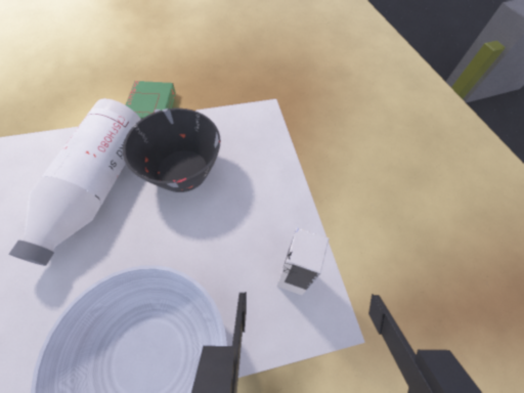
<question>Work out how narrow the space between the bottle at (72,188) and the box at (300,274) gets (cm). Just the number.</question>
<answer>19.6</answer>
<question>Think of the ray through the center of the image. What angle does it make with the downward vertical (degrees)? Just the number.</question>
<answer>29</answer>
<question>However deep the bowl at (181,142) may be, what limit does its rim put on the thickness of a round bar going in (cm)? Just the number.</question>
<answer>9.5</answer>
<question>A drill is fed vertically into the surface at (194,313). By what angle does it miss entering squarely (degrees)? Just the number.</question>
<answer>41</answer>
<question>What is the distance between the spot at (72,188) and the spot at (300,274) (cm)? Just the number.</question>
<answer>22.3</answer>
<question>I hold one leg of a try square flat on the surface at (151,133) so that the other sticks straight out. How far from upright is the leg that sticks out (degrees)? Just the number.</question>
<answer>70</answer>
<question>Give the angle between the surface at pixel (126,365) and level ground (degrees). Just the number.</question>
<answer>0</answer>
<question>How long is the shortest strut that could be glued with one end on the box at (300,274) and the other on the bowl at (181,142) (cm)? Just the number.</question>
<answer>11.1</answer>
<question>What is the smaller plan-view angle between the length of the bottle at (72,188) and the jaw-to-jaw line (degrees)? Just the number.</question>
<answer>78</answer>
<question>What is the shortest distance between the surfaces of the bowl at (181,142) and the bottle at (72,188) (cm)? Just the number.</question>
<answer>1.2</answer>
